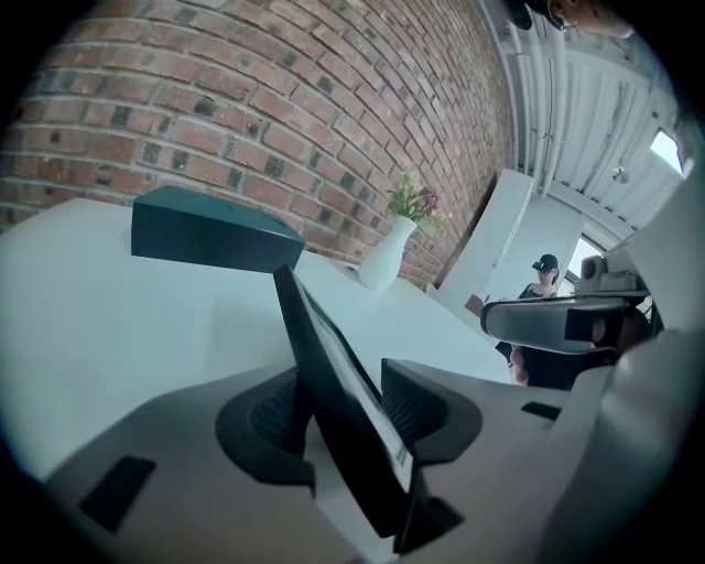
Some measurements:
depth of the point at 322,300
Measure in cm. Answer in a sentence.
In this image, the depth of the point at 322,300 is roughly 28.0 centimeters.
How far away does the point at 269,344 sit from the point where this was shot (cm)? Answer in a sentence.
From the viewpoint of this photo, the point at 269,344 is 15.1 centimeters away.
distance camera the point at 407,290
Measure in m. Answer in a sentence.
Seen from the camera, the point at 407,290 lies at a depth of 0.695 meters.
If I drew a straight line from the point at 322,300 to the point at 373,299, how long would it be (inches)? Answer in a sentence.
The segment joining the point at 322,300 and the point at 373,299 has a length of 6.4 inches.
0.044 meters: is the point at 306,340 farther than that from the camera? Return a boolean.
true
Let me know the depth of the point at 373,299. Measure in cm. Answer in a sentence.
The range from the camera to the point at 373,299 is 40.3 centimeters.
